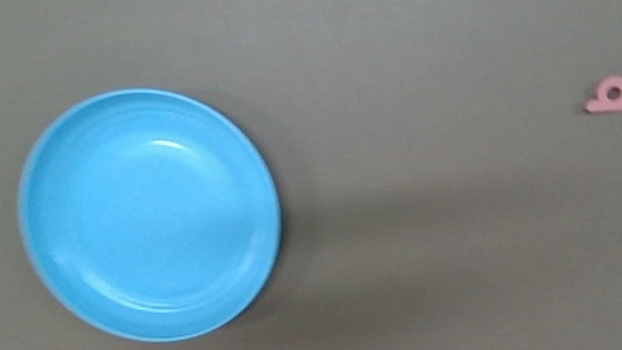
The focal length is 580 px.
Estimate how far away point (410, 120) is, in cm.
44.9
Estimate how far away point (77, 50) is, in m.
0.435
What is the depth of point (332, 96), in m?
0.445
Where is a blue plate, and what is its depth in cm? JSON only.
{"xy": [150, 213], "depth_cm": 45.9}
